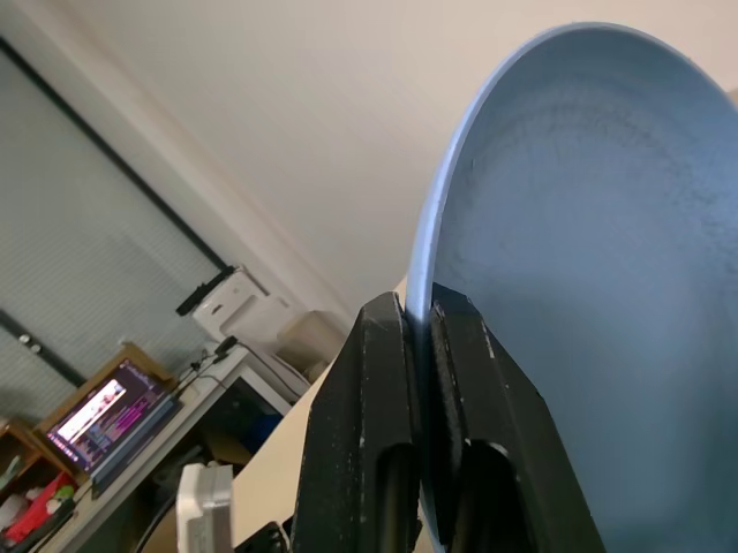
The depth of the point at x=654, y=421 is 0.15 meters.
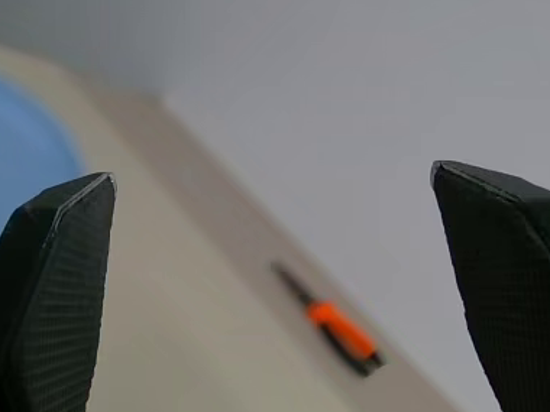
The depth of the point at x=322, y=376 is 0.55 meters.
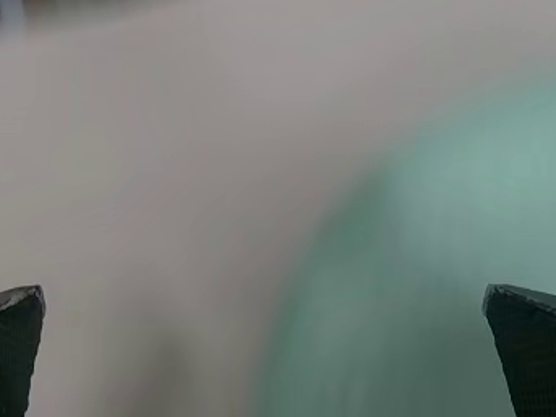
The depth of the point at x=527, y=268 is 0.17 meters.
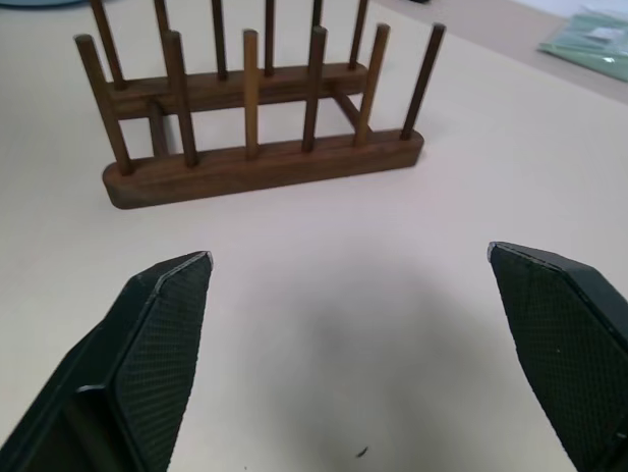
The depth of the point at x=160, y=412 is 0.07 meters.
